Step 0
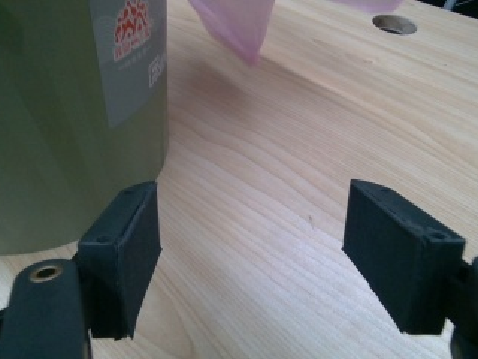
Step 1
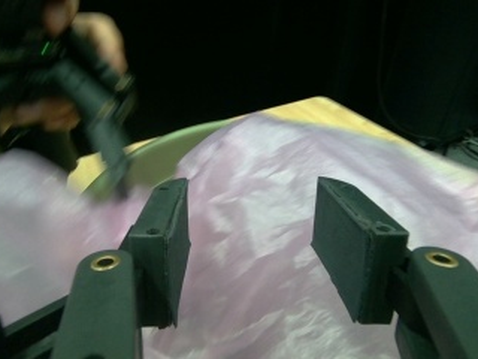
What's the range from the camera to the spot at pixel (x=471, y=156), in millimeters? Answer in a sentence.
I'd say 1727 mm.
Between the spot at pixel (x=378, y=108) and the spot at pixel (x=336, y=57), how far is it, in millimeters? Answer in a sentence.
It's about 341 mm.
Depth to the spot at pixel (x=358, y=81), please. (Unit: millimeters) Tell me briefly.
Estimated at 1668 mm.
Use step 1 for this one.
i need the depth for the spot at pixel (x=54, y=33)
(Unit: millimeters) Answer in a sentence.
The depth is 186 mm.
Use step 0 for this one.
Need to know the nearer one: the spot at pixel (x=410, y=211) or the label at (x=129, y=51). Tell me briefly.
Closer: the spot at pixel (x=410, y=211)
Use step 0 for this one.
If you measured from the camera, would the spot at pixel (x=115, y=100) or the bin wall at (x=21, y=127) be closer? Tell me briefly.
The bin wall at (x=21, y=127).
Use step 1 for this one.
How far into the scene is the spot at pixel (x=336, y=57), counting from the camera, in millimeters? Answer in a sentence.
That's 1646 mm.
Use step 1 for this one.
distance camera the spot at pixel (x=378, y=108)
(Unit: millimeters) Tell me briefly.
Looks like 1704 mm.
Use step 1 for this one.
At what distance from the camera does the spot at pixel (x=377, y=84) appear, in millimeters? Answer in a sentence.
That's 1636 mm.
